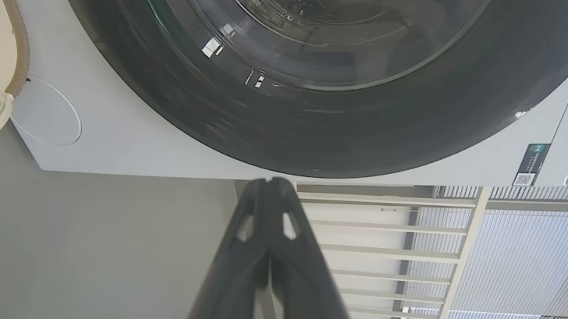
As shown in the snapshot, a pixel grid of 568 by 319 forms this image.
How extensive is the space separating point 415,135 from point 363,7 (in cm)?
13.5

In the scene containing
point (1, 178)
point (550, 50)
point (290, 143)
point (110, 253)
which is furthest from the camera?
point (110, 253)

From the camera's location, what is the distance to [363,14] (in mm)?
360

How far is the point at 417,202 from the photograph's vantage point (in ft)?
4.97

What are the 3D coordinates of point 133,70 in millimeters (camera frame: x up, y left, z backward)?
(84, 142, -351)

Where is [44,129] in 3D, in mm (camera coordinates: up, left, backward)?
(38, 309, -484)

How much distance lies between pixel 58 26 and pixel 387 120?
1.156 feet

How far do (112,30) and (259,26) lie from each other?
138 millimetres

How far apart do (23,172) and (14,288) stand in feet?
0.52

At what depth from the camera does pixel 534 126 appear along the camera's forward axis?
399mm

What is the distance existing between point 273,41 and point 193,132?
0.13 m

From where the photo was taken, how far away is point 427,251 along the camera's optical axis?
1.70 metres

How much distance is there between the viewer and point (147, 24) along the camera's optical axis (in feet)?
1.09

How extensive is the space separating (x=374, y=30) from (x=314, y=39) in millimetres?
61

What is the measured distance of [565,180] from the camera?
44.7cm

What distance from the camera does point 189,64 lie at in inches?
14.20

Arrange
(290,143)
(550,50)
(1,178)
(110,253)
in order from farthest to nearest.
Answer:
(110,253) → (1,178) → (290,143) → (550,50)

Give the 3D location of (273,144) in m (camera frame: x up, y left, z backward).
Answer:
(0.015, 0.011, -0.395)

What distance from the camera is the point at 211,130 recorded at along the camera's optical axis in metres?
0.39

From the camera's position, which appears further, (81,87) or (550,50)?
(81,87)

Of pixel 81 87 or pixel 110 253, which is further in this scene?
pixel 110 253

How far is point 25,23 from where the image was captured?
382 mm

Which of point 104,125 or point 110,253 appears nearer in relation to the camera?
point 104,125
